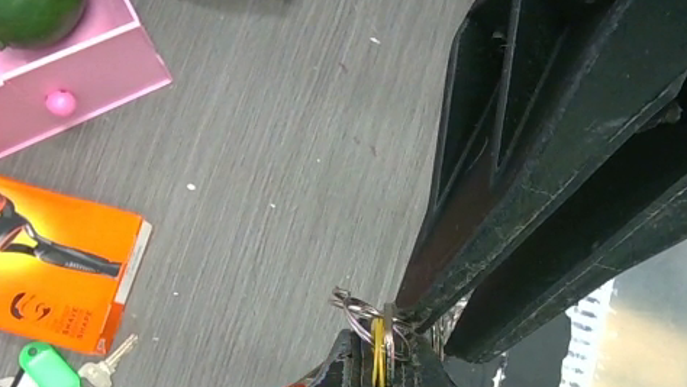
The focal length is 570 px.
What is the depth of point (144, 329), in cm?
40.0
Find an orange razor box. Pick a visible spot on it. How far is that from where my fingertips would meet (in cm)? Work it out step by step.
Where the fingertips would meet: pixel (385, 342), depth ≈ 14.9 cm
Orange razor box: pixel (35, 263), depth ≈ 38.0 cm
Forward = object depth - fingertip depth = 38.0 - 14.9 = 23.1 cm
Right of the fingertips ≈ -24.1 cm
Down from the fingertips ≈ -2.5 cm
Distance = sqrt(forward^2 + right^2 + down^2) = sqrt(23.1^2 + (-24.1)^2 + (-2.5)^2) = 33.5 cm
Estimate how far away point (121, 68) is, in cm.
39.2
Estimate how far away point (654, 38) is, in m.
0.091
